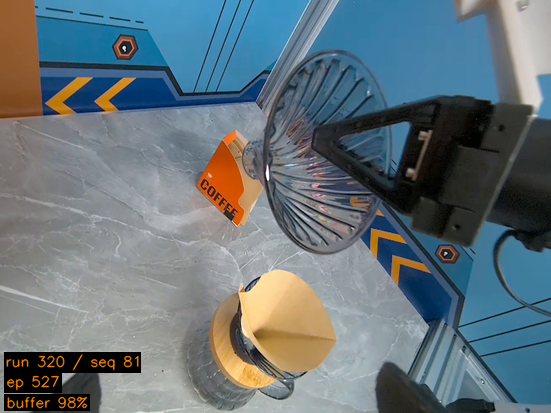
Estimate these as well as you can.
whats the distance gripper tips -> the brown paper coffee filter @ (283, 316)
The fingertips are 23.4 centimeters from the brown paper coffee filter @ (283, 316).
